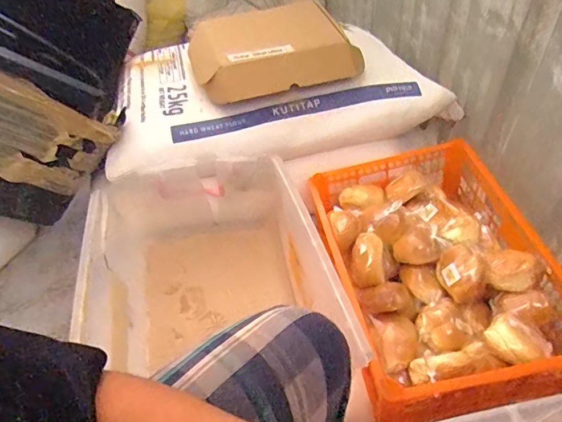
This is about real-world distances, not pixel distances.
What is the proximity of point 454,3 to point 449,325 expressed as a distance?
2.073 feet

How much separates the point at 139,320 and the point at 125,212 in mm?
203

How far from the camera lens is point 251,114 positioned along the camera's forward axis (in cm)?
84.9

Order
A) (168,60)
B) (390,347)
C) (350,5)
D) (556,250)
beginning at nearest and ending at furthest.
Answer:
(390,347), (556,250), (168,60), (350,5)

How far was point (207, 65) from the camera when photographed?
1018mm

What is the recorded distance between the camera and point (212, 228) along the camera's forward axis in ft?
2.877

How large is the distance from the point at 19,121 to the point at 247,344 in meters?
0.572

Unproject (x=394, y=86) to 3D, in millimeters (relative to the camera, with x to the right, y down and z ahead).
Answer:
(232, -253, 873)

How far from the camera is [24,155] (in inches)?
29.26

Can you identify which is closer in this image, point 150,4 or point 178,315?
point 178,315

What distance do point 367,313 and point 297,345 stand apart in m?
0.314

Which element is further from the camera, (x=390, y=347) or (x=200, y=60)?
(x=200, y=60)

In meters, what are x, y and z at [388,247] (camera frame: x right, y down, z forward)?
(0.181, 0.062, 0.720)

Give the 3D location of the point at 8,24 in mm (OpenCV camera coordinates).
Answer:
(-608, -415, 956)

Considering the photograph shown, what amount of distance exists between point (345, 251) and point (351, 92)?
34.8cm

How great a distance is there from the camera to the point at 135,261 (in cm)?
85.4

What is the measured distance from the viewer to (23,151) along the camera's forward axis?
737 mm

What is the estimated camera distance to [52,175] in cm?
79.2

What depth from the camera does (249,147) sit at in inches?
32.92

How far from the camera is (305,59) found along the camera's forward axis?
0.836 m

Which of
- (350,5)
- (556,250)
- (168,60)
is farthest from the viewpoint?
(350,5)

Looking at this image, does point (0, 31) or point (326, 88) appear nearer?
point (326, 88)

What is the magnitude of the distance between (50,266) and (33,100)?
544 mm
